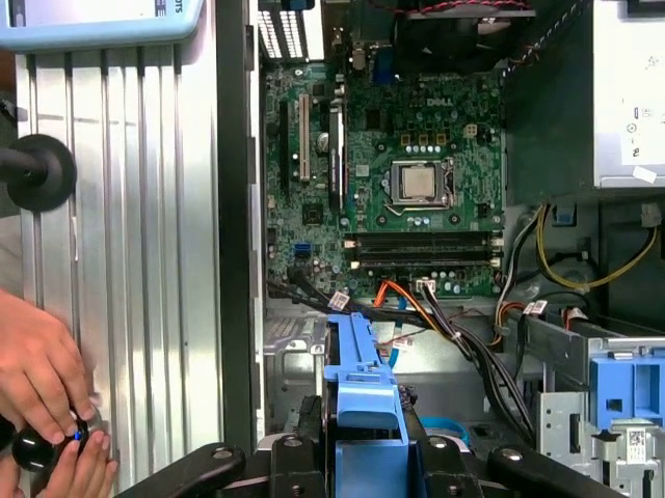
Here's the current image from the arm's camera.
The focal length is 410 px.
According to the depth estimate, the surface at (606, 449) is 28.1 cm from the camera.
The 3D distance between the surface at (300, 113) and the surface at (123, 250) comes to 24.3 cm.
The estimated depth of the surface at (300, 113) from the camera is 41.4 cm.
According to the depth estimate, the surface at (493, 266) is 40.7 cm from the camera.
